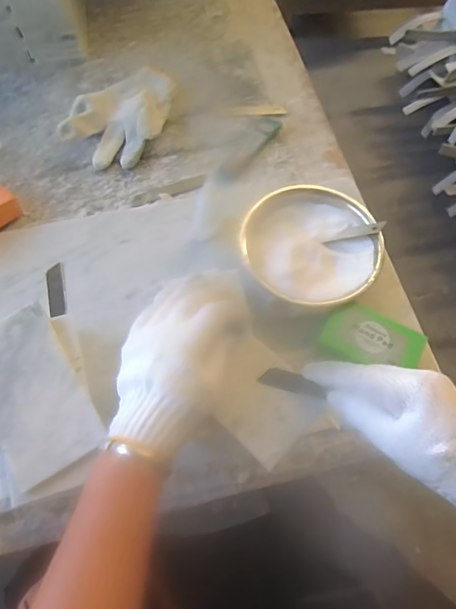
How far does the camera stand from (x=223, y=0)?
2.375 feet

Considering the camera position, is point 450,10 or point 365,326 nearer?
point 365,326

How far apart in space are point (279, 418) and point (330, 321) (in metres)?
0.12

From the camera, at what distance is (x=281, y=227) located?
0.50m

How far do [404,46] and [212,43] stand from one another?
1208 mm

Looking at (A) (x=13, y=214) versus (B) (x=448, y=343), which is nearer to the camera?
(A) (x=13, y=214)

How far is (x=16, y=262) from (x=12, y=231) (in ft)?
0.15

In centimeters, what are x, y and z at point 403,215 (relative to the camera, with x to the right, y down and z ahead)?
(60.3, -30.6, 150.3)

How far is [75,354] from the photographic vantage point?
0.41m

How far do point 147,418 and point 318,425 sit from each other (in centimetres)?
18.5

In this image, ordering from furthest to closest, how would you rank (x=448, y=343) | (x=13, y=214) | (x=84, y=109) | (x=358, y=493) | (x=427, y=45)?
(x=427, y=45) > (x=448, y=343) > (x=358, y=493) > (x=84, y=109) > (x=13, y=214)

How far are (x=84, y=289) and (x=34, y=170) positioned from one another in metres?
0.19

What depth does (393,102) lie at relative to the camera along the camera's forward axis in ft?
5.24

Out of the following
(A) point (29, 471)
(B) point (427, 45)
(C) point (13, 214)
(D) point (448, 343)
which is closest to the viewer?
(A) point (29, 471)

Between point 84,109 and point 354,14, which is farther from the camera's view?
point 354,14

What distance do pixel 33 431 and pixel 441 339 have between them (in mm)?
1341

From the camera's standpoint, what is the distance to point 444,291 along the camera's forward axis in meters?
1.46

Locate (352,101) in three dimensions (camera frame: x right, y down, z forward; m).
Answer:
(0.460, -0.749, 1.615)

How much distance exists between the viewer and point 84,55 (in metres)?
0.64

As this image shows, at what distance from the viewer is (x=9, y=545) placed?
1.284 feet

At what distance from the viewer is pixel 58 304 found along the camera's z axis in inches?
18.87

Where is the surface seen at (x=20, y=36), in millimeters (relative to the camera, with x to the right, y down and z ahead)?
(-289, -374, 610)

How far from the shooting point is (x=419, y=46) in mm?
1546
